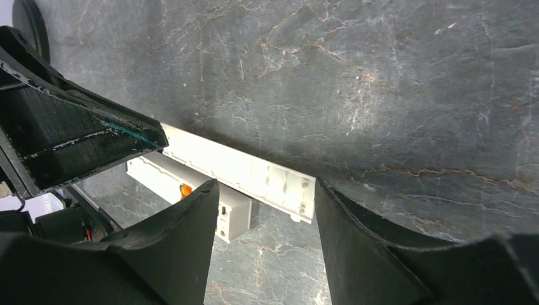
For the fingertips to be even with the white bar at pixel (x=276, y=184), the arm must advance 0.4 inches.
